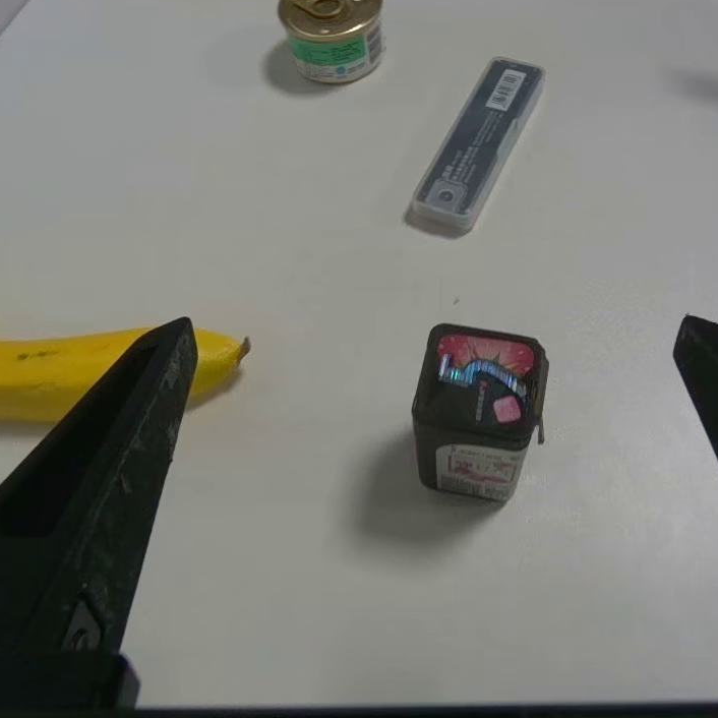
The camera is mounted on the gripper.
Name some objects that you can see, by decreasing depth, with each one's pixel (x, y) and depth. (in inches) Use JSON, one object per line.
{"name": "clear plastic case", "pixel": [461, 176], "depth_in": 14.0}
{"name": "small tin can", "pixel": [478, 401], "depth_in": 8.8}

